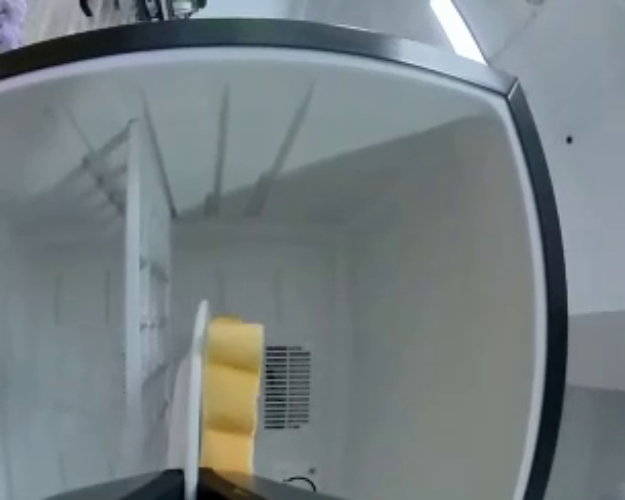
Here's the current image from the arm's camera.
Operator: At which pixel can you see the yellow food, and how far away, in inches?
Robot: x=234, y=400, 3.9 in
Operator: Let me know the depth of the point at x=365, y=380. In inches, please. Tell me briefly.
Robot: 11.5 in from the camera.
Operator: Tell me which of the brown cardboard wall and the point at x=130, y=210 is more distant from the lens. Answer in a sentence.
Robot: I don't see any brown cardboard wall in this image.
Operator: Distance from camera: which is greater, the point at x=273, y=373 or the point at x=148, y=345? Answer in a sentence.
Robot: The point at x=273, y=373 is further.
